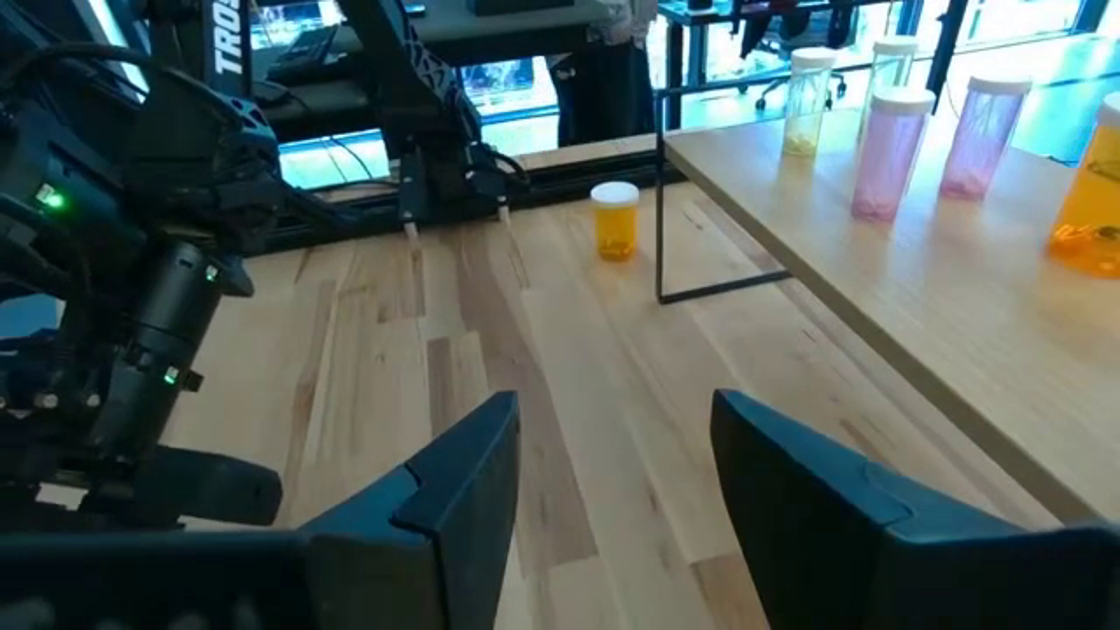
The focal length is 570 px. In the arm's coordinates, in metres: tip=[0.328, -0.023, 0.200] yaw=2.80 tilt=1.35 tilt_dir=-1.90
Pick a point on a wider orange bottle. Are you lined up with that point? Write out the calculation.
Wider orange bottle: at (1082, 247)
Going straight down, the gripper lands: below the image
Error right in the image ≈ 0.208 m
Error up in the image ≈ 0.140 m
Image right, in the arm's axes = (cos(yaw), sin(yaw)) = (cos(2.80), sin(2.80)) = (-0.942, 0.335)
Image up, in the arm's axes = (-sin(yaw), cos(yaw)) = (-0.335, -0.942)
Move = error right · image right + error up · image up = 0.208 · (-0.942, 0.335) + 0.140 · (-0.335, -0.942) = (-0.243, -0.062) m
Goal = tip + move = (0.328, -0.023) + (-0.243, -0.062) = (0.085, -0.085) m
Distance to move = √((-0.243)² + (-0.062)²) = 0.251 m
Lined up (within 0.02 m)? 0.251 ≥ 0.02, so no
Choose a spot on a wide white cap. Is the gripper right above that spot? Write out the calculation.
Wide white cap: at (903, 102)
Going straight down, the gripper lands: below the image
Error right in the image ≈ 0.142 m
Error up in the image ≈ 0.188 m
Image right, in the arm's axes = (cos(yaw), sin(yaw)) = (cos(2.80), sin(2.80)) = (-0.942, 0.335)
Image up, in the arm's axes = (-sin(yaw), cos(yaw)) = (-0.335, -0.942)
Move = error right · image right + error up · image up = 0.142 · (-0.942, 0.335) + 0.188 · (-0.335, -0.942) = (-0.197, -0.130) m
Goal = tip + move = (0.328, -0.023) + (-0.197, -0.130) = (0.131, -0.153) m
Distance to move = √((-0.197)² + (-0.130)²) = 0.236 m
Lined up (within 0.02 m)? 0.236 ≥ 0.02, so no
